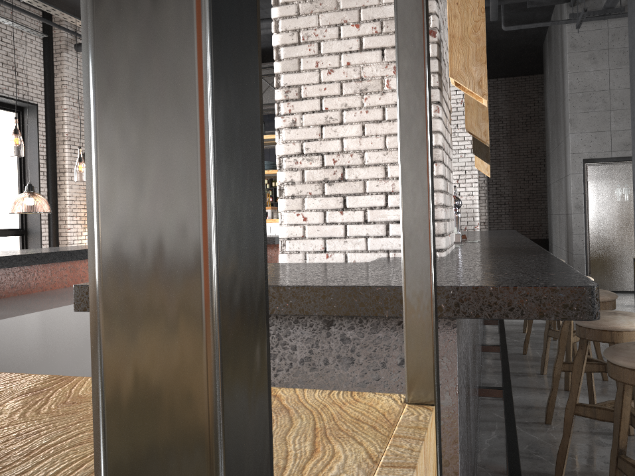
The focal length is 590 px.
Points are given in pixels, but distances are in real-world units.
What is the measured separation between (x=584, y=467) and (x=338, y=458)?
2876 mm

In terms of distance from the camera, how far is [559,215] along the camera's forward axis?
1087 cm

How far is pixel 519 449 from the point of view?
319cm

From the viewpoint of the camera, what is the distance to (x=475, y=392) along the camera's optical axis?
2990 mm

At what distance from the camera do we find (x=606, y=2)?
8284mm

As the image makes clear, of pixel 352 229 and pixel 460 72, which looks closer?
pixel 460 72

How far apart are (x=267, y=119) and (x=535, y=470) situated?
457 inches

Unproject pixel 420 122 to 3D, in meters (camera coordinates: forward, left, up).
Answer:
(0.70, -0.12, 0.14)

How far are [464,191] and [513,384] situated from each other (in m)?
5.52

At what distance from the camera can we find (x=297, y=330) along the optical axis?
1.82 meters

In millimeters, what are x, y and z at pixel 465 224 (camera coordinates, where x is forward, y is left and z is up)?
(9528, -2401, 222)

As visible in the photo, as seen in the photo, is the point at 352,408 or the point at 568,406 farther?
the point at 568,406

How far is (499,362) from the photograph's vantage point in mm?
5051

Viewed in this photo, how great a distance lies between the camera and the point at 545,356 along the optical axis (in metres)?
4.59

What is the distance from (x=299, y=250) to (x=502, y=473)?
1.48 metres

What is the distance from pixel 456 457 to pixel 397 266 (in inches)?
30.6

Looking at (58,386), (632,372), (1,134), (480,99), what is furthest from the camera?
(1,134)

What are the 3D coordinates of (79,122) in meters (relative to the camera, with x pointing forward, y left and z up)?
(10.37, 4.21, 2.05)

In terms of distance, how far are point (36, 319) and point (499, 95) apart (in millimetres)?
14631

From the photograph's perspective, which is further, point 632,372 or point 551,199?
point 551,199

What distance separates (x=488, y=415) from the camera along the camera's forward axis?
375 centimetres

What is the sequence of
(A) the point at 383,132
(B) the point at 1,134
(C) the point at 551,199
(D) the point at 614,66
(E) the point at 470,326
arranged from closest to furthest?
(E) the point at 470,326 < (A) the point at 383,132 < (D) the point at 614,66 < (B) the point at 1,134 < (C) the point at 551,199

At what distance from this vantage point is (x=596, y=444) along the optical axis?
3.23m
